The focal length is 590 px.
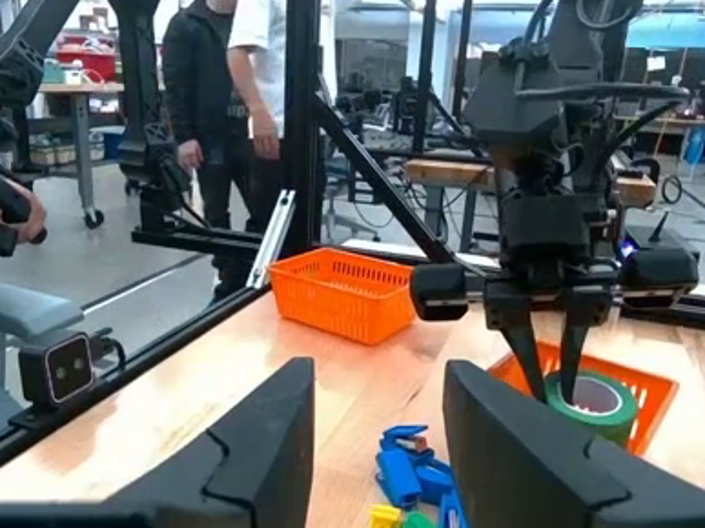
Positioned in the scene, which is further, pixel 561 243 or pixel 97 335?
pixel 97 335

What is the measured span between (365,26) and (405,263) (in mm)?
2820

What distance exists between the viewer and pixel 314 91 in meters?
0.80

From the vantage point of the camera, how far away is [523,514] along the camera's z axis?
0.238 feet

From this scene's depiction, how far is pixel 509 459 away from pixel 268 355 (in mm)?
503

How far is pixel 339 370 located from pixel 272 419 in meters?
0.47

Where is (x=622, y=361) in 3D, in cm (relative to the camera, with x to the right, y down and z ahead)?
(26.9, 9.8, 59.5)

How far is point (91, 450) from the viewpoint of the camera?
0.40 m

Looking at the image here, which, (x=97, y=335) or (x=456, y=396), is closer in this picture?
(x=456, y=396)

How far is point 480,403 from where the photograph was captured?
8.6 centimetres

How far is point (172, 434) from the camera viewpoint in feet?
1.41

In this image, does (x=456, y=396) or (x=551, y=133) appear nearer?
(x=456, y=396)

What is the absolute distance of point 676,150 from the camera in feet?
13.31

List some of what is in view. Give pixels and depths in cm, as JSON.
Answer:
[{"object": "roll", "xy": [592, 399], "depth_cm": 40.1}]

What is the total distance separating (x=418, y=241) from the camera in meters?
0.78

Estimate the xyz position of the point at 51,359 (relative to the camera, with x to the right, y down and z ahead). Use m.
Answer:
(-0.223, 0.071, 0.427)

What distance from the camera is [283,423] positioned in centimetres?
7.6

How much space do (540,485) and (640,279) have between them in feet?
1.23
